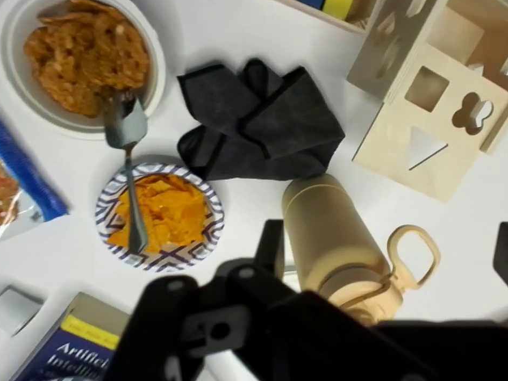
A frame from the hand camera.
Measure the width of the dark cloth from the image.
[a] 17.1cm
[b] 30.7cm
a
Which is further into the scene, the chip bowl or the tan bottle?
[a] the tan bottle
[b] the chip bowl
b
Let me check the distance from the tan bottle at pixel (333, 230) to the chip bowl at pixel (167, 214).
[a] 23.5cm
[b] 44.7cm
a
